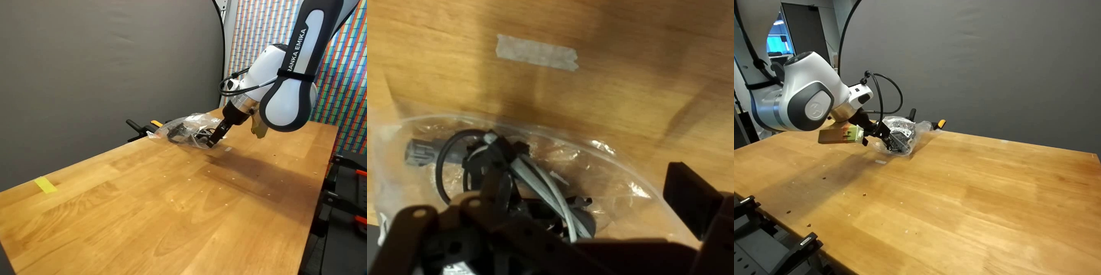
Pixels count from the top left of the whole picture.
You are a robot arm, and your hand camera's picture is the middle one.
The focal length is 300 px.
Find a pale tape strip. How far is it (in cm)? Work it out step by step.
Location: (536, 52)
Opposite edges: (497, 45), (576, 61)
Apparent size = √((576 − 497)² + (61 − 45)²) = 81 px
True size ≈ 3.9 cm
Depth = focal length × true size ÷ apparent size = 300 × 3.9 ÷ 81 = 14.4 cm
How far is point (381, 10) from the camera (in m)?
0.141
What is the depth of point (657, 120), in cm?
16.7
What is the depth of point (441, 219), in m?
0.111
